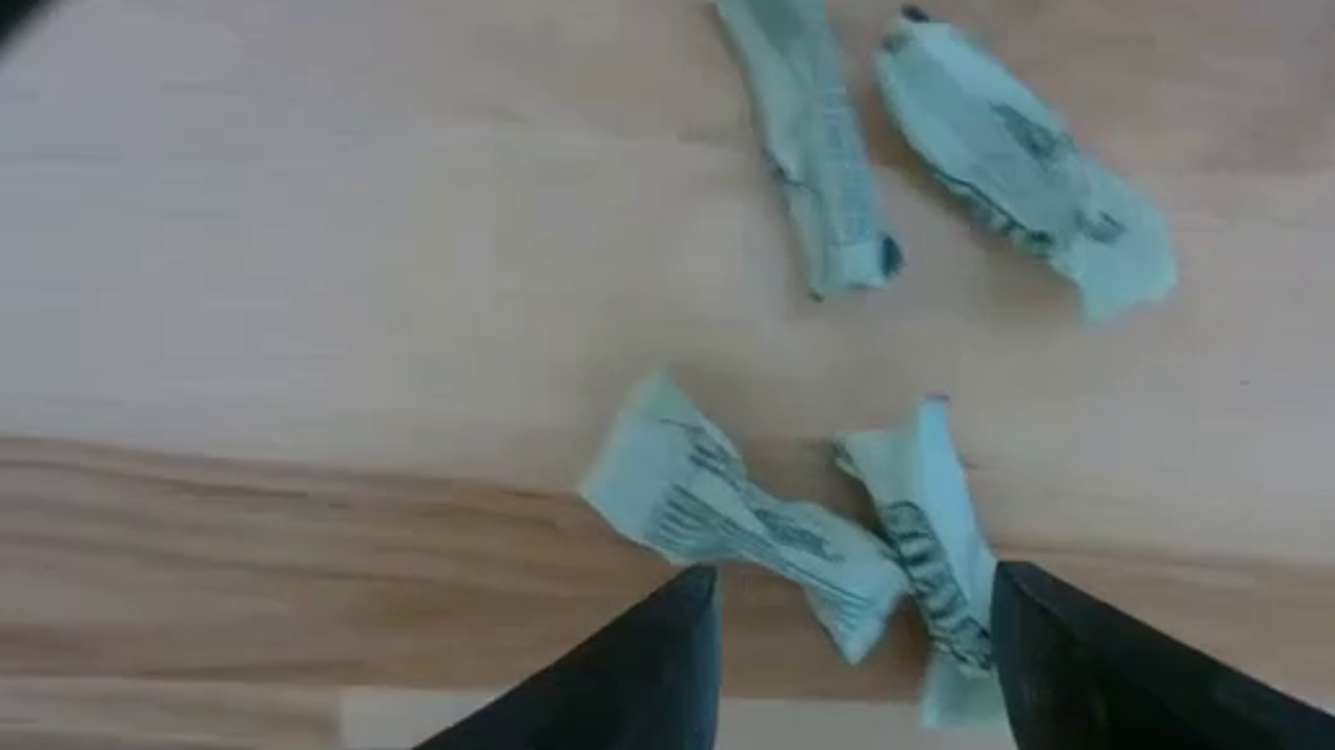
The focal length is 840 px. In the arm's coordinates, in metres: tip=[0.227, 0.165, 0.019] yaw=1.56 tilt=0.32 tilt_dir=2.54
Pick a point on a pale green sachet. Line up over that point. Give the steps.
Pale green sachet: pixel (994, 140)
Going straight down, the gripper lands at: (836, 573)
Offset right in the image ≈ 0.024 m
Offset up in the image ≈ 0.064 m
Image right, in the arm's axes = (cos(yaw), sin(yaw)) = (cos(1.56), sin(1.56)) = (0.011, 1.000)
Image up, in the arm's axes = (-sin(yaw), cos(yaw)) = (-1.000, 0.011)
Move = offset right · image right + offset up · image up = 0.024 · (0.011, 1.000) + 0.064 · (-1.000, 0.011) = (-0.064, 0.025) m
Goal = tip + move = (0.227, 0.165) + (-0.064, 0.025) = (0.163, 0.190) m
Distance to move = √((-0.064)² + 0.025²) = 0.069 m
Already lined up (within 0.02 m)? 0.069 ≥ 0.02, so no
